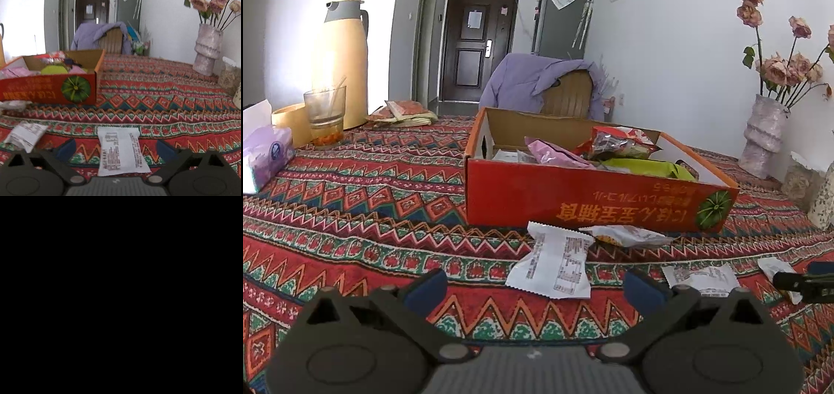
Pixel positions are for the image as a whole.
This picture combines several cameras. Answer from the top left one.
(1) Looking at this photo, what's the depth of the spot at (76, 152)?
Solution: 166 millimeters
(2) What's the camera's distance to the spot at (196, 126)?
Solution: 225 millimeters
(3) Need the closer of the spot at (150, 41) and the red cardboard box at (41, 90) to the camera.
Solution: The red cardboard box at (41, 90)
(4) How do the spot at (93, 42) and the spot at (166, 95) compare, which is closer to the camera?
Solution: The spot at (166, 95)
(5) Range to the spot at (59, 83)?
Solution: 230 millimeters
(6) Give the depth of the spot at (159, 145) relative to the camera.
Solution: 115 millimeters
